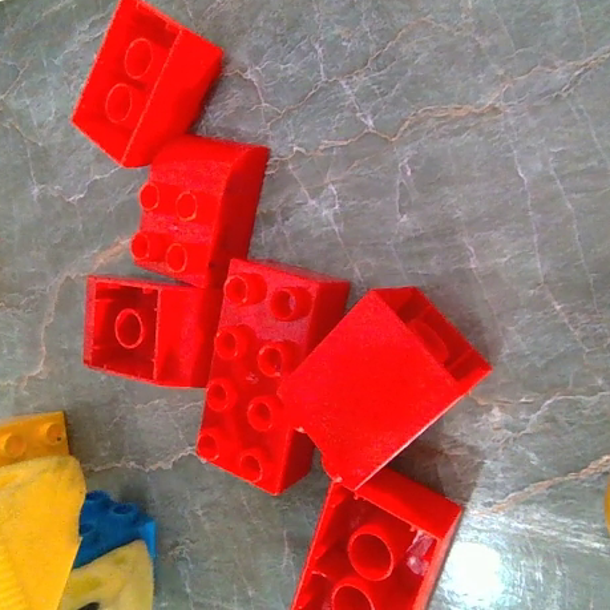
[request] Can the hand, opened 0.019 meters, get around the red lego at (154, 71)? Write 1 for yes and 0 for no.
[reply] 0
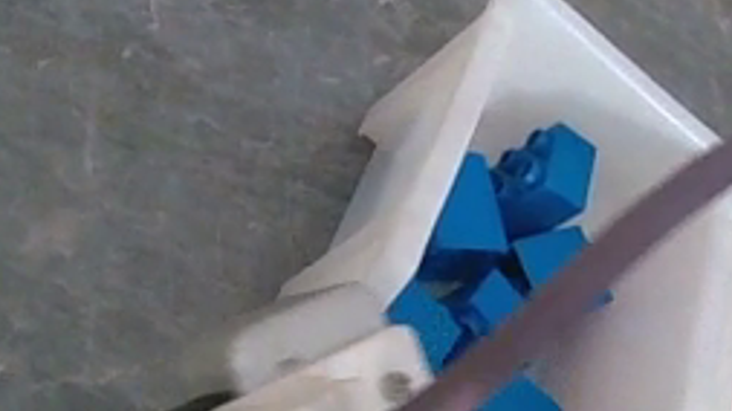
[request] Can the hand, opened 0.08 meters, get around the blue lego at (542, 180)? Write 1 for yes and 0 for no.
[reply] 1
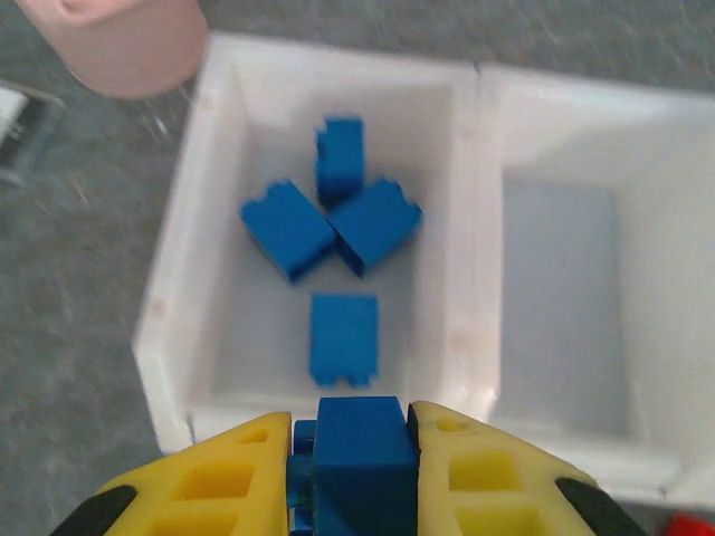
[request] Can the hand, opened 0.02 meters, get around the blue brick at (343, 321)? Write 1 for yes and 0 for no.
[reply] 0
